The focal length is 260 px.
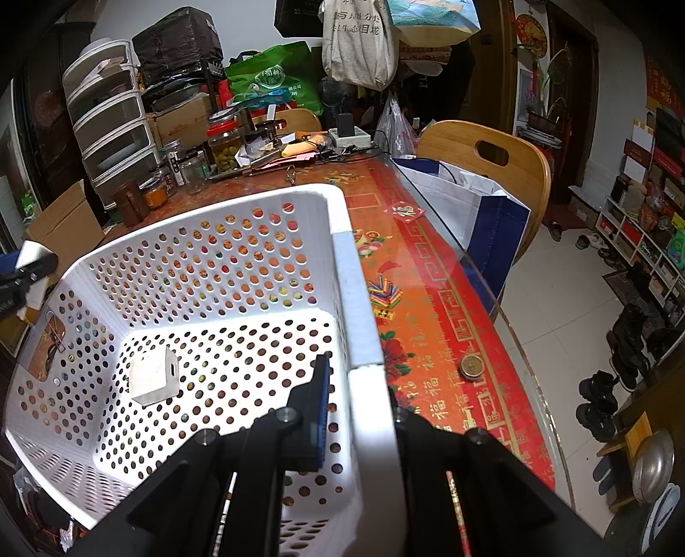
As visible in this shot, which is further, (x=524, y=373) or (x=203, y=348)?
(x=203, y=348)

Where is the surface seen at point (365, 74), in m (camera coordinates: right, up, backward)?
(0.081, 0.682, -0.597)

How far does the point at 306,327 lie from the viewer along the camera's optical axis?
0.237 meters

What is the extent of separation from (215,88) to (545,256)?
88.84 inches

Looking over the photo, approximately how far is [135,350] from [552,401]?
1.371 metres

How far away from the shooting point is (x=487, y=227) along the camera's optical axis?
0.470m

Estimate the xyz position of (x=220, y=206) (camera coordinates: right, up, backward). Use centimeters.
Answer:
(-9.0, 6.7, -17.7)

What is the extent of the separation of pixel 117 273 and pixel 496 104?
224.5 centimetres

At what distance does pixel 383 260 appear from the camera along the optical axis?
12.15 inches

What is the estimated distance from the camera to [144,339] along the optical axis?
0.807 ft

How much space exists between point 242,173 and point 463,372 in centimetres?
66.7

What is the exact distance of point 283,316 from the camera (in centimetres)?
24.7

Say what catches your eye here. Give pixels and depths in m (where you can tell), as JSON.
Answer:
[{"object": "small white cube", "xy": [152, 377], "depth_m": 0.183}, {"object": "drawer tower", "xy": [111, 124]}, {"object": "wooden chair", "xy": [492, 163], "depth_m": 0.489}, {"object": "round brass tin", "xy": [471, 367], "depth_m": 0.198}]

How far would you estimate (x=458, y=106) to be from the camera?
2.715 ft

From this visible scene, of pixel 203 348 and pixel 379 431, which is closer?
pixel 379 431

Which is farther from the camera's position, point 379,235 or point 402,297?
point 379,235

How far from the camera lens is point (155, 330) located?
25.2 centimetres

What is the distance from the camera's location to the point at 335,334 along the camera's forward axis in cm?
22.9
